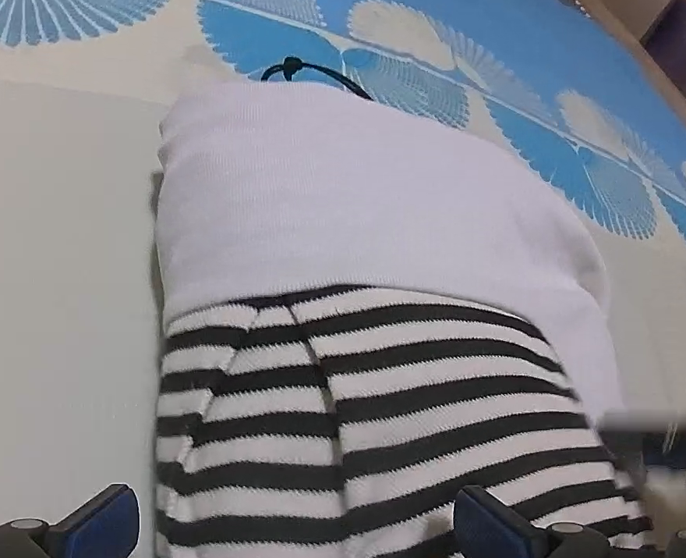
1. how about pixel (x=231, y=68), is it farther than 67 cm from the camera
no
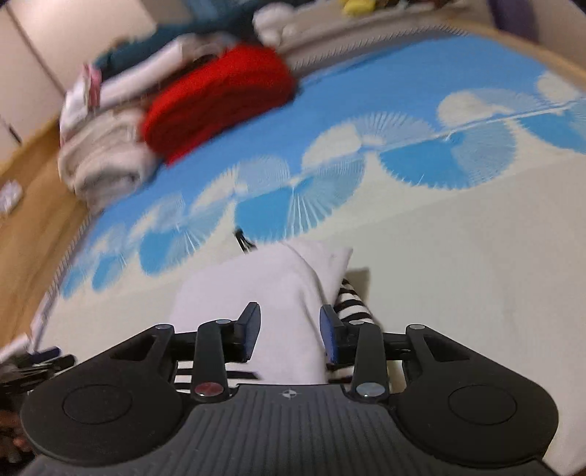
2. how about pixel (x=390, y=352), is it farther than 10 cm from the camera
no
